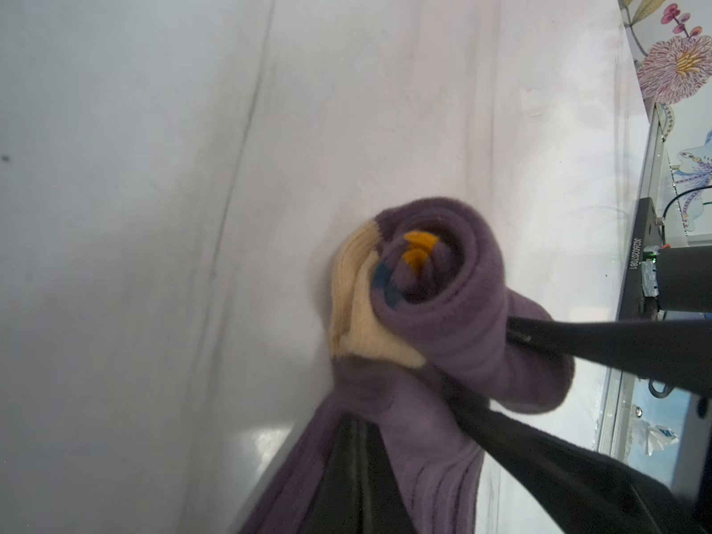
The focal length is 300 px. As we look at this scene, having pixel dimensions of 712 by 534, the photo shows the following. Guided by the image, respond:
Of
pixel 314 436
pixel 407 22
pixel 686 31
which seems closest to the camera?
pixel 314 436

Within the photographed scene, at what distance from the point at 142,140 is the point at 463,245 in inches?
3.38

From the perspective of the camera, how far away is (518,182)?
18.1cm

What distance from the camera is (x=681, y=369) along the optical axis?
7.2 centimetres

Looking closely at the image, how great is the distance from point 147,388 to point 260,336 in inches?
1.10

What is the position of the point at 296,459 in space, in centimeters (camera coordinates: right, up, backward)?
(-1.8, -5.3, -9.1)

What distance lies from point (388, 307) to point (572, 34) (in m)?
0.31

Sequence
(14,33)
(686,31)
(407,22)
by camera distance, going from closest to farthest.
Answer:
(14,33) < (407,22) < (686,31)

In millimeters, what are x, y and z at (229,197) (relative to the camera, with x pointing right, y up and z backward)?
(-35, 18, -83)

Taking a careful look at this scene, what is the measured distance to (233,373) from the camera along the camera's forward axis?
83 mm

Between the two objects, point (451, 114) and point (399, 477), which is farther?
point (451, 114)

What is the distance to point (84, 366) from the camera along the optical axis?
0.07 metres

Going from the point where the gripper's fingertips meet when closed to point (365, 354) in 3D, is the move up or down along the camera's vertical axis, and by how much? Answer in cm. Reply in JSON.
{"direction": "up", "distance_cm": 2.5}

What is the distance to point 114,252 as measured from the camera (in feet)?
0.23

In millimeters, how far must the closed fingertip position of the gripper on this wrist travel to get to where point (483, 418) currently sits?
47

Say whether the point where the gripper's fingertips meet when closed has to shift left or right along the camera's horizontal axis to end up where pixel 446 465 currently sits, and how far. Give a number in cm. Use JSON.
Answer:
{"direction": "right", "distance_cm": 3.3}

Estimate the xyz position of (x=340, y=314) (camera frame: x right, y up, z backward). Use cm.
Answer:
(-0.5, -1.4, -9.8)

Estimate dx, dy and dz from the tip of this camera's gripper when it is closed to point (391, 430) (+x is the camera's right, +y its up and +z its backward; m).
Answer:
(0.011, 0.000, 0.000)

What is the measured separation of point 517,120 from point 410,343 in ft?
0.55

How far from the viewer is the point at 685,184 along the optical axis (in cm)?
50.7

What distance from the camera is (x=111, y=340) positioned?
6.8cm

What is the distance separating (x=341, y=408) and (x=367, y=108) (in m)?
0.10

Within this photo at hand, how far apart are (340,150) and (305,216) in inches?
1.06

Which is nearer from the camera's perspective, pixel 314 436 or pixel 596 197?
pixel 314 436

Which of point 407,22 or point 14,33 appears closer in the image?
point 14,33

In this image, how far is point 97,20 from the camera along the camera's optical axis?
6.8 centimetres

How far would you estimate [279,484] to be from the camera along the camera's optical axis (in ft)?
0.29
